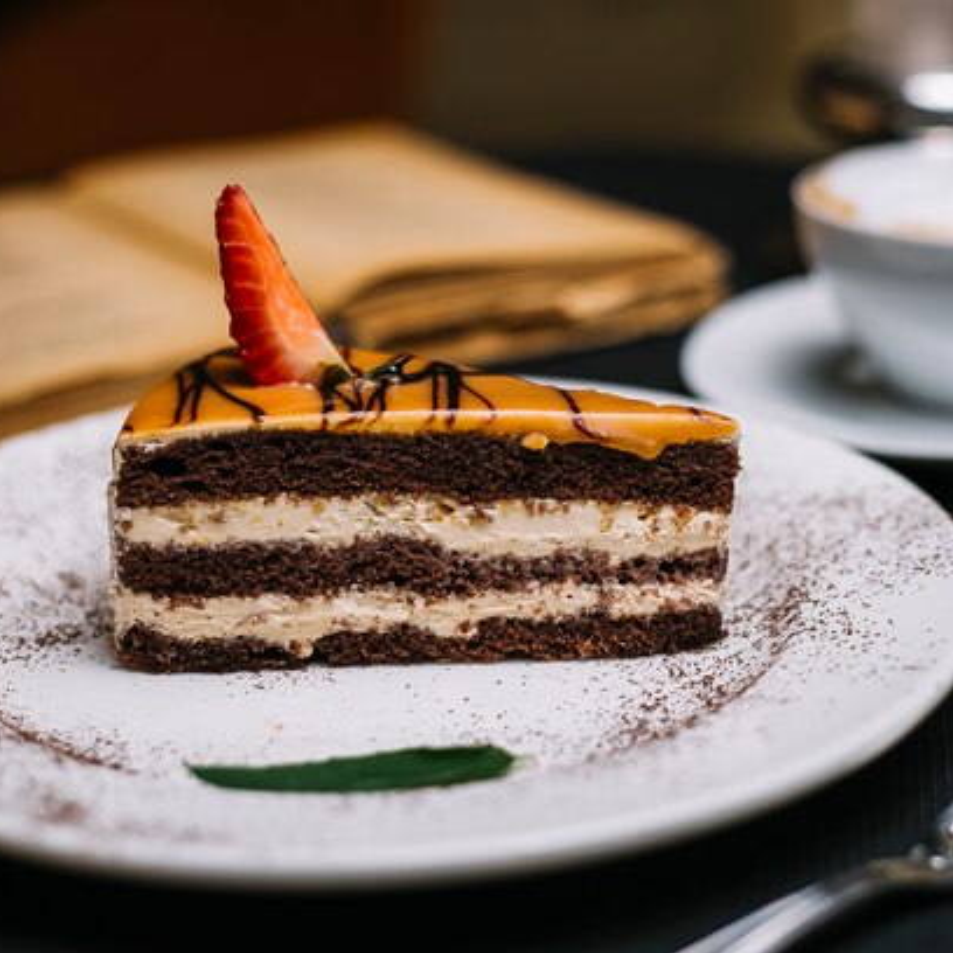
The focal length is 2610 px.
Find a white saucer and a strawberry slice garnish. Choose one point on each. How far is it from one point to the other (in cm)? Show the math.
White saucer: at (870, 419), depth ≈ 61.1 cm
Strawberry slice garnish: at (269, 304), depth ≈ 52.0 cm
Offset in the image plane ≈ 13.1 cm
Depth offset = 61.1 - 52.0 = 9.1 cm
Straight-line distance = √(offset in the image plane² + depth offset²) = √(13.1² + 9.1²) = 16.0 cm
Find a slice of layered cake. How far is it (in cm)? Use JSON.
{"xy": [400, 505], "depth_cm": 52.9}
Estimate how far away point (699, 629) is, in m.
0.526
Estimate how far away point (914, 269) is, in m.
0.597
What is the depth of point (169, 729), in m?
0.487
